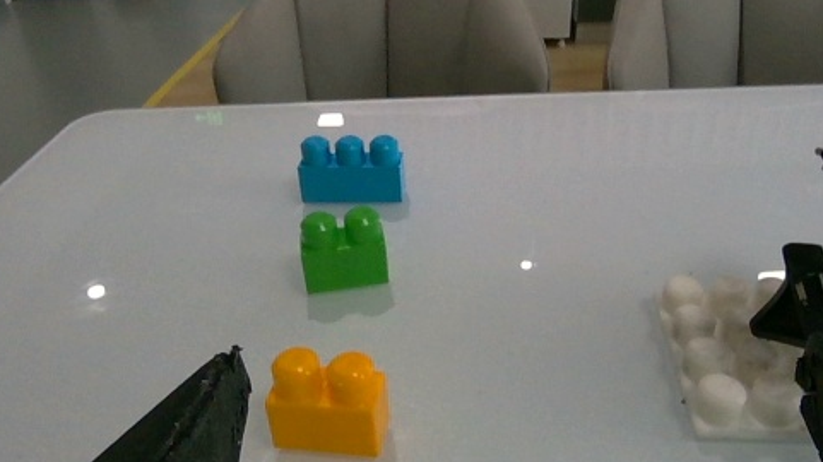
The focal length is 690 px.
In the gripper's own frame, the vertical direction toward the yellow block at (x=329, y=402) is down.
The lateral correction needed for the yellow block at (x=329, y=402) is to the left.
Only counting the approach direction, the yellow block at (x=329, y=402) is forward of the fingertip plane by 0.196m.
